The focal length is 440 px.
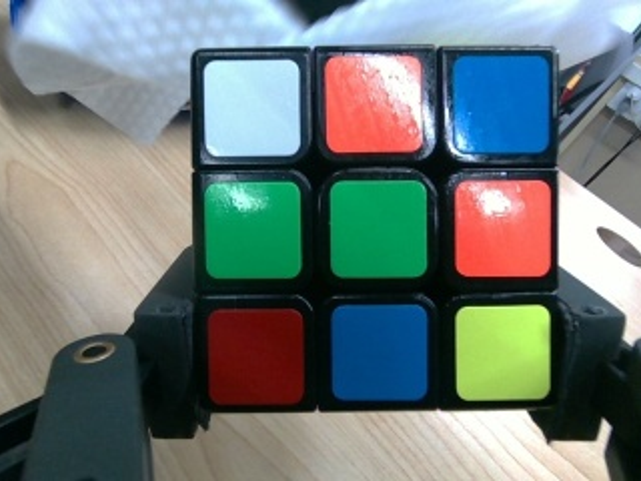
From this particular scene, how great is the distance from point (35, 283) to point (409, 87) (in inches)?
5.53

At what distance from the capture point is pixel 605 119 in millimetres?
1352

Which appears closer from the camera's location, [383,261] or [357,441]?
[383,261]

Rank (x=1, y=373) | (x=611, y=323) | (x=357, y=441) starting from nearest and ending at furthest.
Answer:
(x=611, y=323) → (x=1, y=373) → (x=357, y=441)

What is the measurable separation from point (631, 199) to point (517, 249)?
159.7 cm

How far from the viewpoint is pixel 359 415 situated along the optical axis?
161 mm

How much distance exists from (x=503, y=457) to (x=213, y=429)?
0.117 m

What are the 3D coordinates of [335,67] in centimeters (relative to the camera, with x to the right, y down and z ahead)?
(0.3, -2.8, 7.1)

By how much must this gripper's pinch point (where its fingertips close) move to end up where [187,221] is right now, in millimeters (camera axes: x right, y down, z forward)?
(-69, -15, 83)

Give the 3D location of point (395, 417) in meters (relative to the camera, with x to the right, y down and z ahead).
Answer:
(0.029, 0.068, 0.167)

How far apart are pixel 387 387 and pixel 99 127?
0.205 m

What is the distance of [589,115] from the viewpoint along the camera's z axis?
4.533 ft

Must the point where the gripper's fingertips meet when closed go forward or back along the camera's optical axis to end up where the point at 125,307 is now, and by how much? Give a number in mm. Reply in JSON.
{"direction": "forward", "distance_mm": 42}

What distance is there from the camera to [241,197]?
7.3 cm

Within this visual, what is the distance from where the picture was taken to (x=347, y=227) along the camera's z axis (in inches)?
2.88

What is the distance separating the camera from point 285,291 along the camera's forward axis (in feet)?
0.244

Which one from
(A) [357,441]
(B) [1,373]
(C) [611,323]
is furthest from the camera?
(A) [357,441]

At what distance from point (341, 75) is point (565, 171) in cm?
163.4

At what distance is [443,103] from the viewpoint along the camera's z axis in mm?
71

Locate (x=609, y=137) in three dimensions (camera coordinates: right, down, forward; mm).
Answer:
(909, -324, 1354)

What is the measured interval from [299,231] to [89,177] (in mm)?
155

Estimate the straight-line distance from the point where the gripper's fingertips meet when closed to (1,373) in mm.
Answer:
106

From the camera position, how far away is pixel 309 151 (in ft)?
0.239

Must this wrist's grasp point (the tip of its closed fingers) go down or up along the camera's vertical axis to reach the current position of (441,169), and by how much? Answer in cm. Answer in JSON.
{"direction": "up", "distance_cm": 1.8}

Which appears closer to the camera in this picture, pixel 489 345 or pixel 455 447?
pixel 489 345

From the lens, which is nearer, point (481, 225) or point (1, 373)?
point (481, 225)

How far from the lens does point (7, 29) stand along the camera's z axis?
246 millimetres
